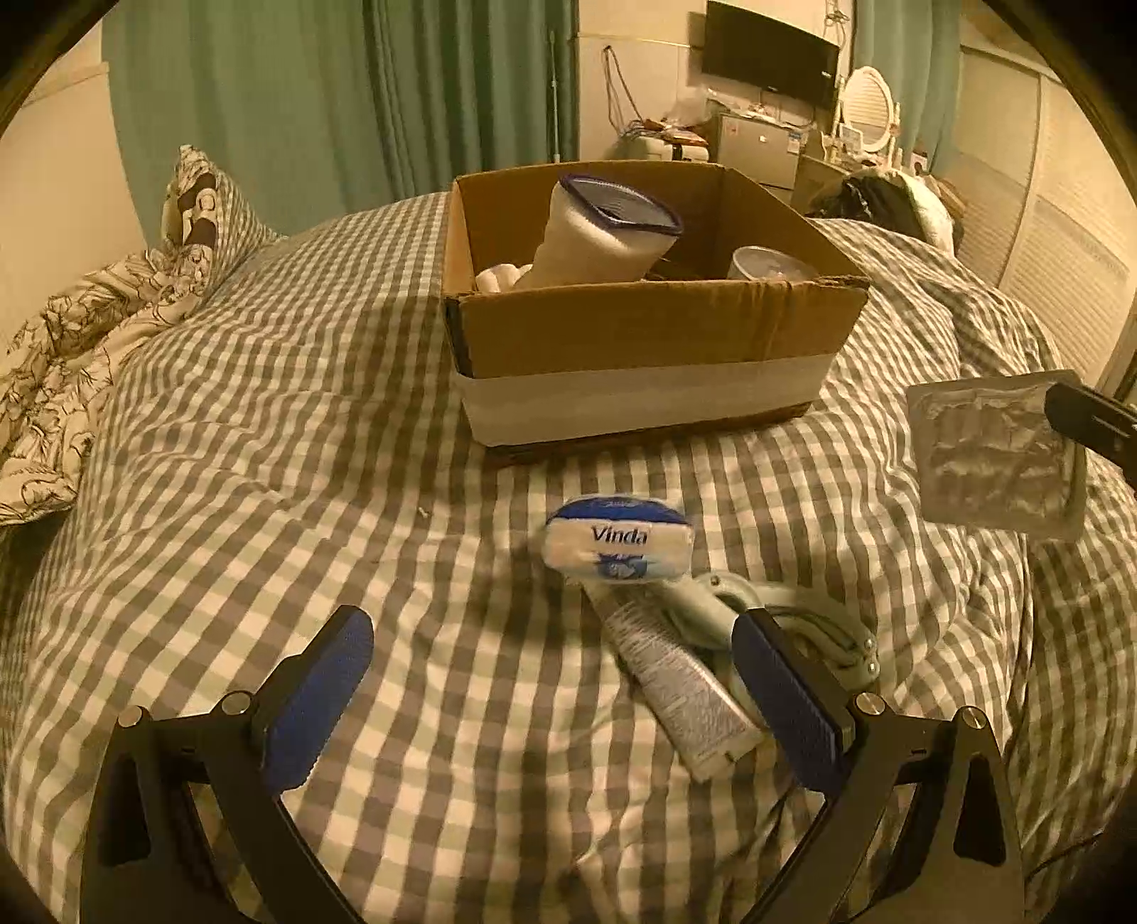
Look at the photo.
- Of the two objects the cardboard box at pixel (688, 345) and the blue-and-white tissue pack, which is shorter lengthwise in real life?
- The blue-and-white tissue pack
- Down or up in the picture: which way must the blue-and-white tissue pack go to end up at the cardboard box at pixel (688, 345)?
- Up
